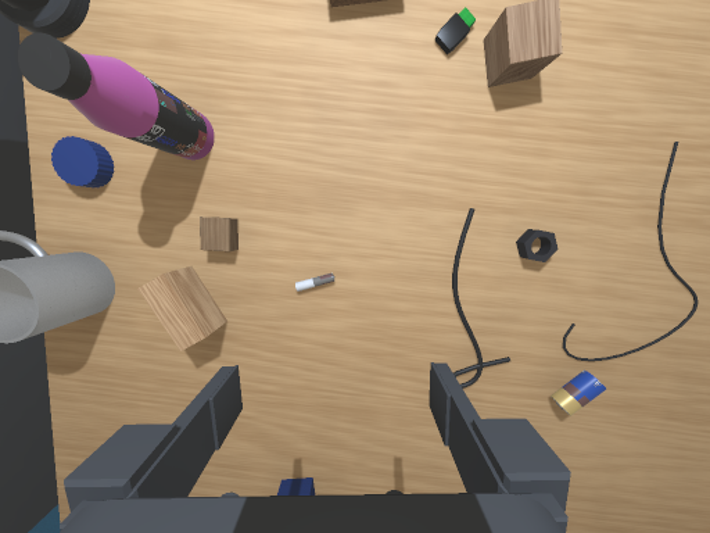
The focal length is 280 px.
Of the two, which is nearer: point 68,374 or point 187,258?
point 187,258

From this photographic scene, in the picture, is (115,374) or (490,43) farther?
(115,374)

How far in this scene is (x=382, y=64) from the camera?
285mm

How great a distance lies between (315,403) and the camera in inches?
13.80

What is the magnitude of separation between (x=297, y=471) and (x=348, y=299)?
9.63 inches

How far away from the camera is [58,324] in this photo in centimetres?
28.0

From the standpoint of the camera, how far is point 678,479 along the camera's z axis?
360 millimetres

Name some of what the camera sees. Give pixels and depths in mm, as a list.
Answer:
- plug (455, 31): 271 mm
- block (218, 233): 294 mm
- nut (544, 249): 306 mm
- battery (314, 282): 314 mm
- bottle (115, 97): 188 mm

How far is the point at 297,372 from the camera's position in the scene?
1.129ft

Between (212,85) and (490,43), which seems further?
(212,85)

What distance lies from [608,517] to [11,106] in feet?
3.42

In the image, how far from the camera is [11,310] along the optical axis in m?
0.29

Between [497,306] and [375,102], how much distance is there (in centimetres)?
26.4

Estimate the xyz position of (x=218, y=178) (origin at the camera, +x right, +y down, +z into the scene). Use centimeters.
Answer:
(-15.0, -9.7, 30.7)

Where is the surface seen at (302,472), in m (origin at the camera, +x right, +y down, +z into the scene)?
(-0.069, 0.271, 0.368)

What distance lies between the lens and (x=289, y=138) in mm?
299

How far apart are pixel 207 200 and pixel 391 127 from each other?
0.22m

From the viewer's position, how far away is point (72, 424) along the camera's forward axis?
0.36m
